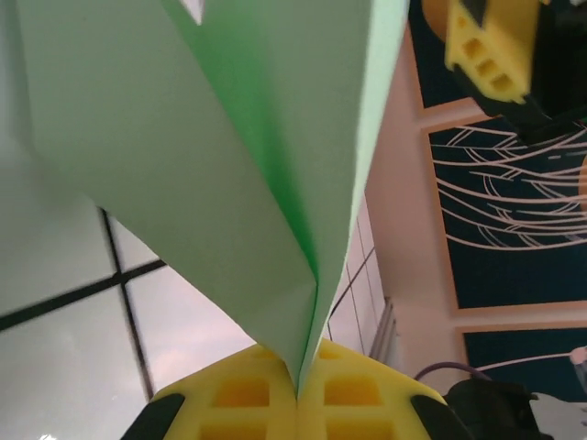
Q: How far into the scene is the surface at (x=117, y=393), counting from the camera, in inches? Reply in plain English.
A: Maybe 4.6 in.
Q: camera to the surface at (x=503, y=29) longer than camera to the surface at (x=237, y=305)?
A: yes
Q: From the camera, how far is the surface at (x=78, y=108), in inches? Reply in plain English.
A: 3.8 in from the camera.
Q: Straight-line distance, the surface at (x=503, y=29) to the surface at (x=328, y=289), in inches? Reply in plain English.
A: Straight line: 7.3 in.
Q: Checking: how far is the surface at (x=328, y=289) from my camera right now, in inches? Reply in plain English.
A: Maybe 2.6 in.
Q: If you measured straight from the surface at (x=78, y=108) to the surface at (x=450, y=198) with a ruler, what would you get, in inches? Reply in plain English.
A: I get 23.3 in.
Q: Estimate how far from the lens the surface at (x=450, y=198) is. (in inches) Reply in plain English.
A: It's about 23.4 in away.
